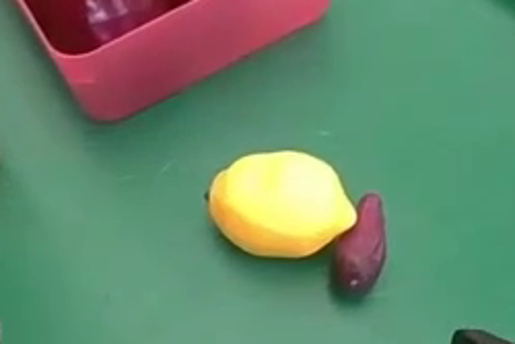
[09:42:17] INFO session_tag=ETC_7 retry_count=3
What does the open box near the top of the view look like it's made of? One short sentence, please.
It looks like it's made of plastic.
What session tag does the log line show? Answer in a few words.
The tag is ETC_7
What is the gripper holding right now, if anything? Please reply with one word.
Nothing
I want to know how far the thing at (x=357, y=246) is from the camera. Measure in cm. Roughly is fine. Tell me briefly.
The camera is 32 cm from the thing at (x=357, y=246).
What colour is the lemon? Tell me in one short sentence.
The lemon is bright yellow.
